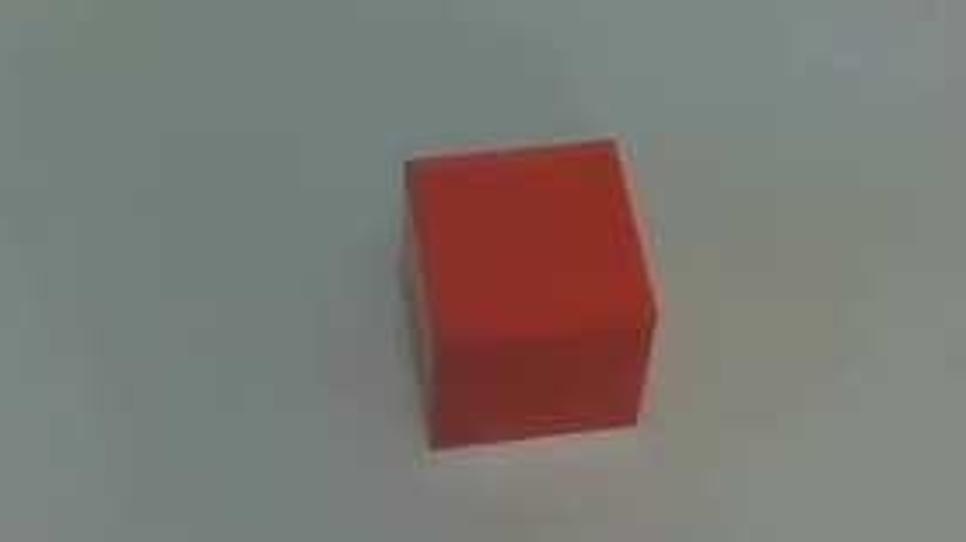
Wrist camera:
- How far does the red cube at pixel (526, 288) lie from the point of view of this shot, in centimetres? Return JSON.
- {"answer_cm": 35.3}
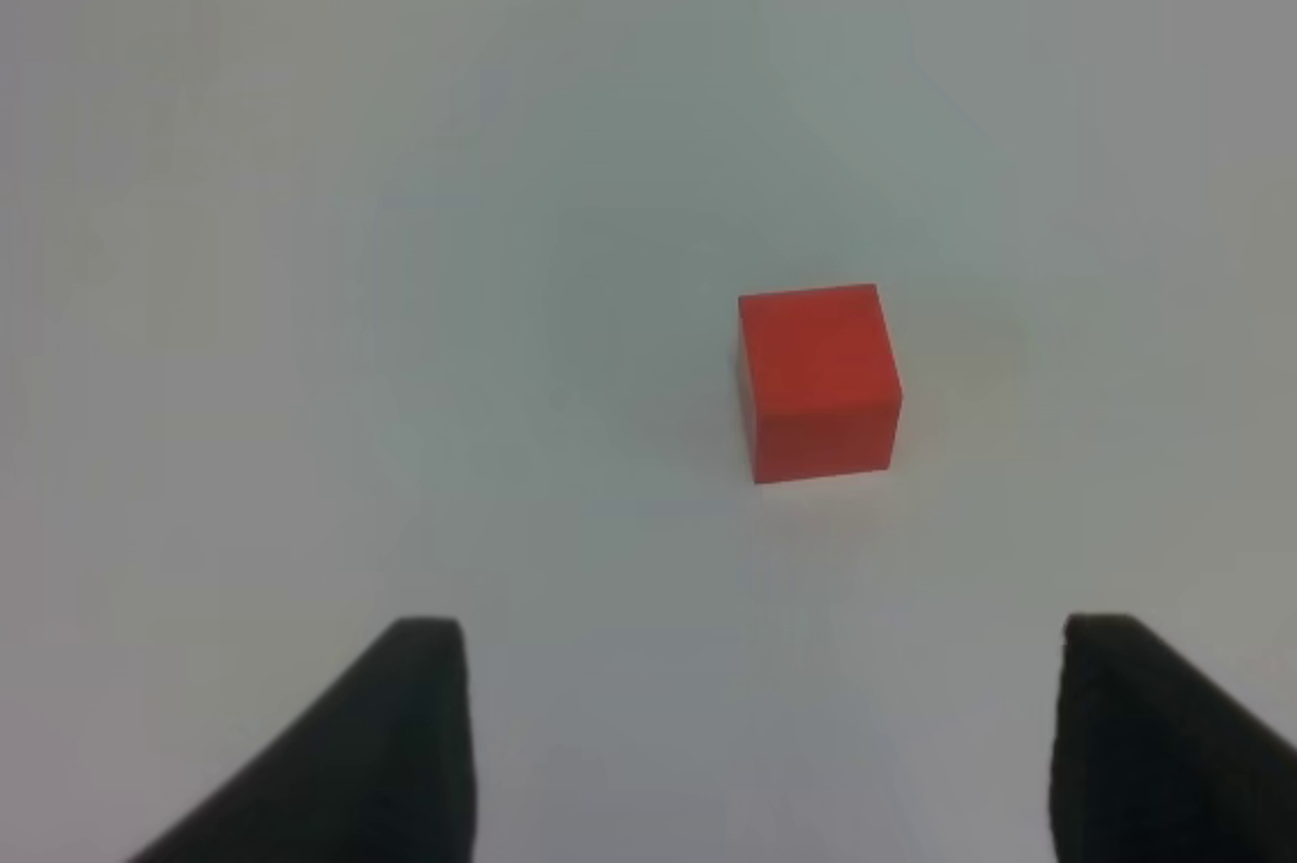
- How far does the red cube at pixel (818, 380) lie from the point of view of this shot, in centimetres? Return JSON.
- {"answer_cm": 35.2}
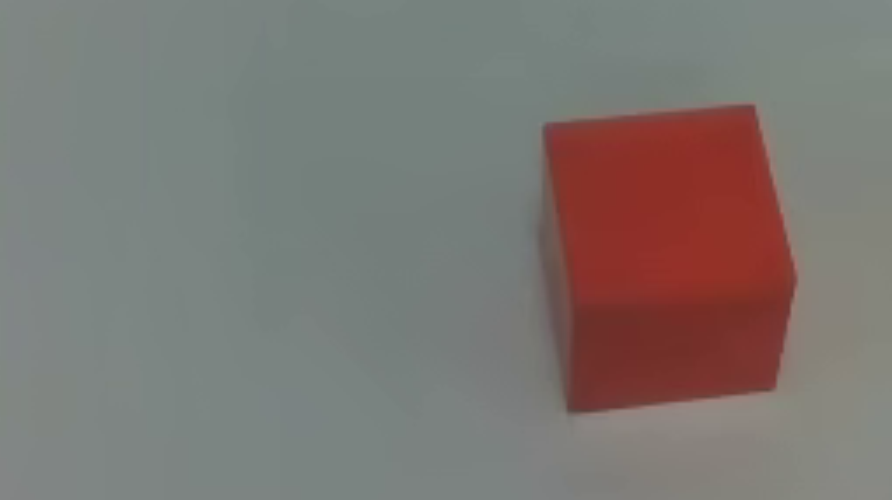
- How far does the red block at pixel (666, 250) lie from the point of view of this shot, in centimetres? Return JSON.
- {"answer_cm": 35.3}
